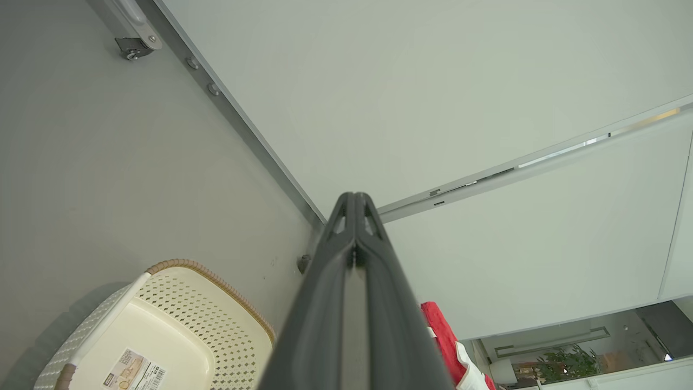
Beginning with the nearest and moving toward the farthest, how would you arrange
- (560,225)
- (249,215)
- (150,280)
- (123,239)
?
1. (150,280)
2. (123,239)
3. (249,215)
4. (560,225)

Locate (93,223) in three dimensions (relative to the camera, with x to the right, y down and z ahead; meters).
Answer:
(-0.427, 0.062, 0.428)

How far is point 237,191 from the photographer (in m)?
0.75

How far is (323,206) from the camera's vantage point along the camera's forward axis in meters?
0.96

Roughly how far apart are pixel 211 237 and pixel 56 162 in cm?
31.2

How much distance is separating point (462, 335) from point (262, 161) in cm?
132.5

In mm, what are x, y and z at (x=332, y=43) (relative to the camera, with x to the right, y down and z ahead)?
(-35, -354, 650)

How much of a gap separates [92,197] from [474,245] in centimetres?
110.0

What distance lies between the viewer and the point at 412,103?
0.72 metres

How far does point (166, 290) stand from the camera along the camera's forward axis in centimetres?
43.2

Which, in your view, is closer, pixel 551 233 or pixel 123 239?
pixel 123 239

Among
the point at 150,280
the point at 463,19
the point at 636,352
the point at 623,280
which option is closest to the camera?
the point at 150,280

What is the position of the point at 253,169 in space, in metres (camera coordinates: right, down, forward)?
(-0.296, -0.053, 0.838)

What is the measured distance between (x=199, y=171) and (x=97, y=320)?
0.42 meters

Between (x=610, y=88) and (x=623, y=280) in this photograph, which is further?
(x=623, y=280)

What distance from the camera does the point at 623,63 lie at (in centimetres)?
61.0

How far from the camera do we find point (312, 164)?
86.0 cm

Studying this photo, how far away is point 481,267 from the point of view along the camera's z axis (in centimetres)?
107.0

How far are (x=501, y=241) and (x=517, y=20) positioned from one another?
72.5 cm

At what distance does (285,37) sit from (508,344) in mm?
5421

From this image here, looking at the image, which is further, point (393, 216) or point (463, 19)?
point (393, 216)

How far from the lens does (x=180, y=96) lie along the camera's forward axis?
0.68 meters

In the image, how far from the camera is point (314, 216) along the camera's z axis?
1074 mm
